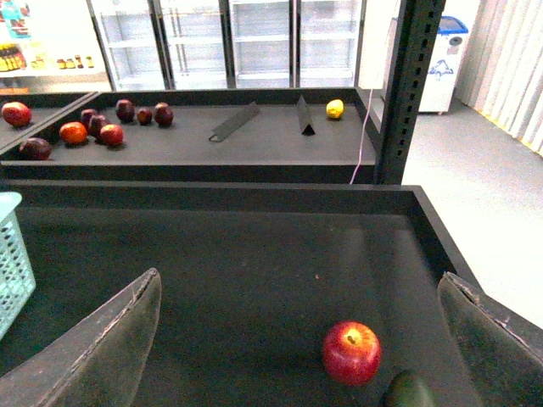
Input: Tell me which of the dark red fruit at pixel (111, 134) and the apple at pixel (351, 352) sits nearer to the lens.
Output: the apple
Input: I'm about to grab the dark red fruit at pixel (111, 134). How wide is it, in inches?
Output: 3.2 in
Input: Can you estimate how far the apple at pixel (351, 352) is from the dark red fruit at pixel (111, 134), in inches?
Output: 42.4 in
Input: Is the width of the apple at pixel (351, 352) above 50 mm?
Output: yes
